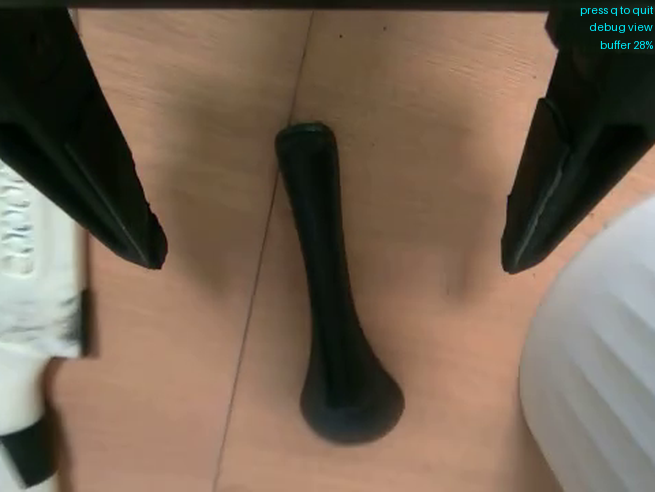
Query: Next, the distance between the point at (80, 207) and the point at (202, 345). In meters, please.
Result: roughly 0.129 metres
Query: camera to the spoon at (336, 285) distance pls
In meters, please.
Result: Approximately 0.185 metres.
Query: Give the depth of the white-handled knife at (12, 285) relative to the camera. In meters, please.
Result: I'd say 0.199 metres.
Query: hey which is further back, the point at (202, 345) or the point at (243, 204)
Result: That would be the point at (202, 345).
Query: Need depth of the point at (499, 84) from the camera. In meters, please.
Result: Its depth is about 0.161 metres.
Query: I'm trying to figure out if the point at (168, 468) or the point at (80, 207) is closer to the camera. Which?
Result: It's the point at (80, 207).
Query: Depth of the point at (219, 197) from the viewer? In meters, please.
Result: Maybe 0.188 metres.
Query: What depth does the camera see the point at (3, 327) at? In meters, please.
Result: Roughly 0.206 metres.
